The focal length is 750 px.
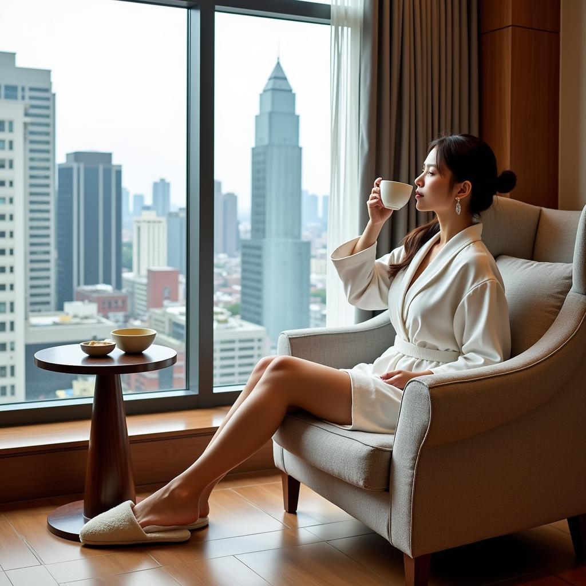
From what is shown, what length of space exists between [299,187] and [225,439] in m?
1.67

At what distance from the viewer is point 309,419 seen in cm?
236

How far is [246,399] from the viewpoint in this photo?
2.38 meters

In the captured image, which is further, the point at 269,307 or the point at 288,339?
the point at 269,307

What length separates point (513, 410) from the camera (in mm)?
2123

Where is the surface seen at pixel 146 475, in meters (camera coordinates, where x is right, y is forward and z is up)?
(-0.58, 3.00, -0.73)

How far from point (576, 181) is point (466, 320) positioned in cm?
145

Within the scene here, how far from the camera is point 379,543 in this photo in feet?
8.16

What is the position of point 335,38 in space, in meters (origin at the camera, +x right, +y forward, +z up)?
(0.19, 3.35, 1.14)

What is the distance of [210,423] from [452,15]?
7.14 ft

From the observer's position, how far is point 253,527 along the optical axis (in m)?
2.60

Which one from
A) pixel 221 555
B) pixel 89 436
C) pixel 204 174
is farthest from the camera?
pixel 204 174

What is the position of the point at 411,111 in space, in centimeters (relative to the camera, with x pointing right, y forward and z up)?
(54, 344, 83)

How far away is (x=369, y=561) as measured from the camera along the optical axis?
7.68 ft

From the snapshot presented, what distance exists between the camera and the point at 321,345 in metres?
2.74

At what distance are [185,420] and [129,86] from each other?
148 centimetres

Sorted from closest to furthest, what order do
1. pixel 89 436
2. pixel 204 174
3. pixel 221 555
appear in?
pixel 221 555 → pixel 89 436 → pixel 204 174

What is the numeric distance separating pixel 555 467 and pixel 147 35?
7.97ft

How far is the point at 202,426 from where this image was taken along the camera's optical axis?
3092mm

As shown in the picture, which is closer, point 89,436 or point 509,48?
point 89,436

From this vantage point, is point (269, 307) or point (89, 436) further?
point (269, 307)

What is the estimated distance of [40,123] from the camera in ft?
10.3

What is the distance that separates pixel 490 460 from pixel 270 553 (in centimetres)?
76
